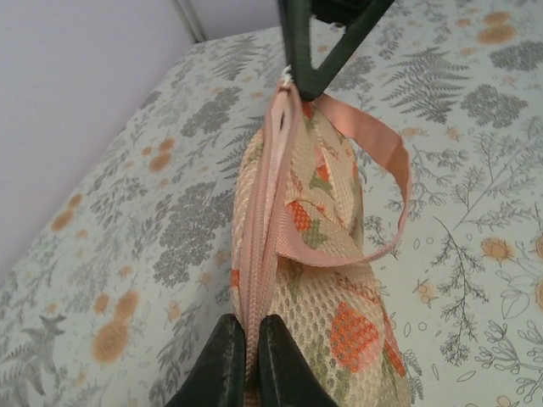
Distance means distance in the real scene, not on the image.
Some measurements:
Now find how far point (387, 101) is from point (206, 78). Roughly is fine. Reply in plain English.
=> Best guess: 14 inches.
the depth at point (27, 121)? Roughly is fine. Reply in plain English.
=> Somewhere near 21 inches.
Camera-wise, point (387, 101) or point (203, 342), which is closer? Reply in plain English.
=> I'd say point (203, 342).
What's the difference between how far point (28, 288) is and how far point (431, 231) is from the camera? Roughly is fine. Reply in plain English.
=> Close to 5 inches.
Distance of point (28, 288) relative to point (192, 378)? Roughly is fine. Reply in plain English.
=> About 21 inches apart.
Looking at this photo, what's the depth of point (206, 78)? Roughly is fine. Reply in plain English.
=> 27 inches from the camera.
